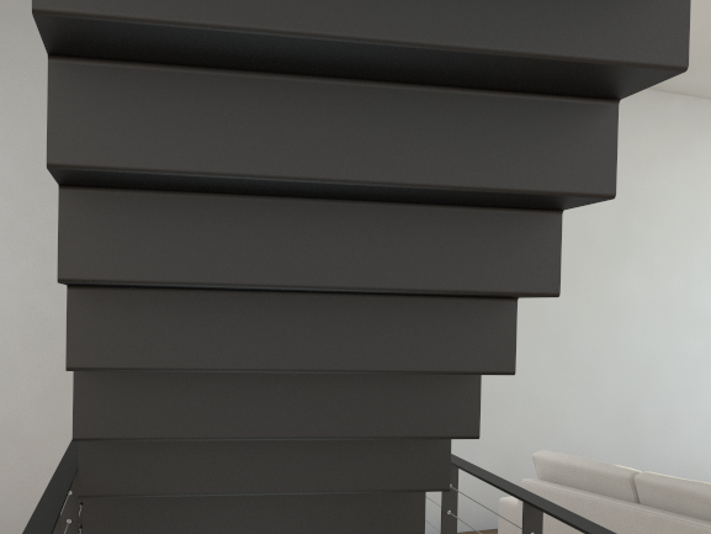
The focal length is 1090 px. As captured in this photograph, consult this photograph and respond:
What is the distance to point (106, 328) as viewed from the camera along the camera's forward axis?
2.17 meters

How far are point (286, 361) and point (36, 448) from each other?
2691mm

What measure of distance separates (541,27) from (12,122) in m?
3.44

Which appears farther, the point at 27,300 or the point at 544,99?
the point at 27,300

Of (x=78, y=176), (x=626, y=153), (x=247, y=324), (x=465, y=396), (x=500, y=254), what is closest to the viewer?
(x=78, y=176)

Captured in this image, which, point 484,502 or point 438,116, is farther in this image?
point 484,502

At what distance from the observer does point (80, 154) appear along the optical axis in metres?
1.69

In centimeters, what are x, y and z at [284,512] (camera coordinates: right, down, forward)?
(-19, 67, 295)

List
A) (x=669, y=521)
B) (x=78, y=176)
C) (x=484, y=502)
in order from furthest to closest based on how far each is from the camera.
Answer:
1. (x=484, y=502)
2. (x=669, y=521)
3. (x=78, y=176)

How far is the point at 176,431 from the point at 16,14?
9.05 ft

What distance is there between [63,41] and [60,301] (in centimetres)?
319

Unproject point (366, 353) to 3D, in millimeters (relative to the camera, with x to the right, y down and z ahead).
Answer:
(23, 179, 2261)

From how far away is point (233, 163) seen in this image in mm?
1729

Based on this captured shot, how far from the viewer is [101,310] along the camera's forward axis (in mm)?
2166

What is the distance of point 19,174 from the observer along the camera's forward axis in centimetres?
459

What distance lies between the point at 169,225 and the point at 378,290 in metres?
0.39

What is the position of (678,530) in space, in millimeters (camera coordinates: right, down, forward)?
(1086, 886, 3569)

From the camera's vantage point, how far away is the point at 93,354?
216 cm

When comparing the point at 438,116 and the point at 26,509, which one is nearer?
the point at 438,116

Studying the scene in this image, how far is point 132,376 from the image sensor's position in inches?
94.8

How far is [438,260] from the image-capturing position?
2041 mm

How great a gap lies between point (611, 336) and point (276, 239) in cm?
430

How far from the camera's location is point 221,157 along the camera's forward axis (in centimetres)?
173
